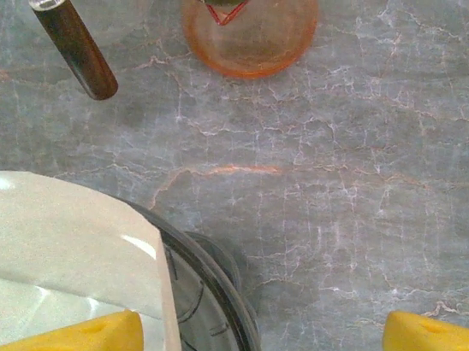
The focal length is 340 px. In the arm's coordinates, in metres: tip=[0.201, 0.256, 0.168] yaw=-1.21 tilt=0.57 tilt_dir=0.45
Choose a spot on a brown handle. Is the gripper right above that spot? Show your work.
Brown handle: pixel (57, 16)
Going straight down, the gripper lands at: (274, 274)
Offset right in the picture ≈ -0.118 m
Offset up in the picture ≈ 0.147 m
Picture right, in the arm's axes = (cos(yaw), sin(yaw)) = (cos(-1.21), sin(-1.21)) = (0.353, -0.936)
Picture up, in the arm's axes = (-sin(yaw), cos(yaw)) = (0.936, 0.353)
Move = offset right × picture right + offset up × picture up = -0.118 × (0.353, -0.936) + 0.147 × (0.936, 0.353) = (0.096, 0.162) m
Goal = tip + move = (0.201, 0.256) + (0.096, 0.162) = (0.297, 0.418) m
Length of the move = √(0.096² + 0.162²) = 0.188 m
Lined up (within 0.02 m)? 0.188 ≥ 0.02, so no
